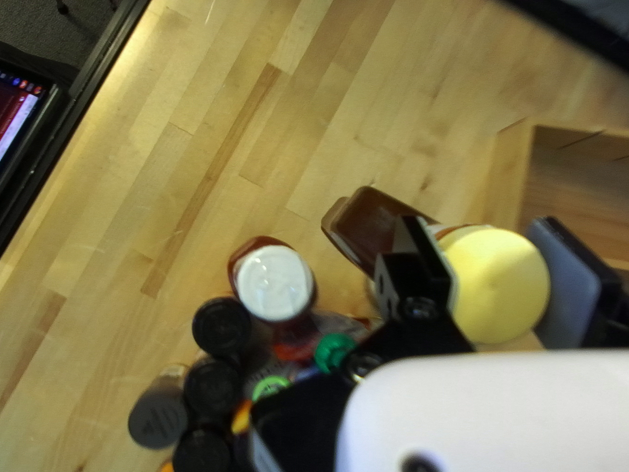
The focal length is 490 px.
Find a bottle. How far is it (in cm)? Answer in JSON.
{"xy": [157, 418], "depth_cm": 35.7}
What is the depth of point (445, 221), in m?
0.501
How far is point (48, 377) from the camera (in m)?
0.455
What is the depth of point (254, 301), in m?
0.331
